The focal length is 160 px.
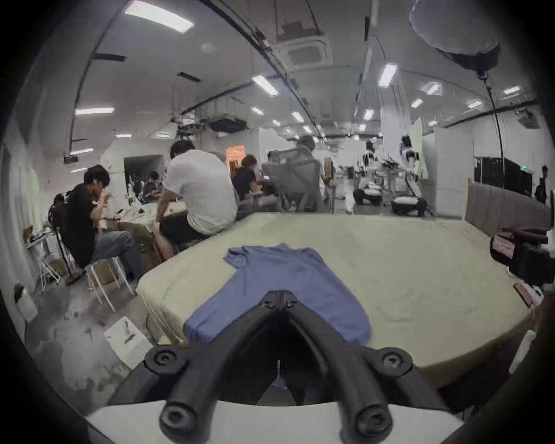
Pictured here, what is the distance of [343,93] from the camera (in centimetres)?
566.7

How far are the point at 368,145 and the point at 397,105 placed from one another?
3.102m

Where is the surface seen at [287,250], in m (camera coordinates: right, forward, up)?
(0.041, 0.724, -0.124)

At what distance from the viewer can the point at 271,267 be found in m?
0.610

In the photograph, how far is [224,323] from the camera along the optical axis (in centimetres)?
36.0

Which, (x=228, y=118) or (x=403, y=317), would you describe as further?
(x=228, y=118)

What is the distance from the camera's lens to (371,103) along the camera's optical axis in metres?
5.017

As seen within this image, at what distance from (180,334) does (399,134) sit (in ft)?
22.128

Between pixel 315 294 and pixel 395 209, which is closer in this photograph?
pixel 315 294

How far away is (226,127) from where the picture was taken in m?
6.136

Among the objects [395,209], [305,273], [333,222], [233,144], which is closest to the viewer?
[305,273]

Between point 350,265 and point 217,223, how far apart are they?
2.867ft

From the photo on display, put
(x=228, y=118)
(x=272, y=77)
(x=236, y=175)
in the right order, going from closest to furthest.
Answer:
(x=236, y=175), (x=272, y=77), (x=228, y=118)

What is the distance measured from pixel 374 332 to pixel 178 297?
59.2cm

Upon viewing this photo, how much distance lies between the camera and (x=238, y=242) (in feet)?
2.961

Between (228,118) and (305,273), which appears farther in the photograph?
(228,118)

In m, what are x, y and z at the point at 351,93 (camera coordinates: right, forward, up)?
(3.355, 5.524, 5.890)

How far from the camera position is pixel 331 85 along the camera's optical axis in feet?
17.318

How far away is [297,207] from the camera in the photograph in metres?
1.411

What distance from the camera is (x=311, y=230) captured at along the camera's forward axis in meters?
0.985

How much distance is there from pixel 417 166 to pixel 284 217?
3.226 meters

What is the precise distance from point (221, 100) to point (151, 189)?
5.990 m

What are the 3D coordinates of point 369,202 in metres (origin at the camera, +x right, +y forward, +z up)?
(2.134, 3.431, 0.460)
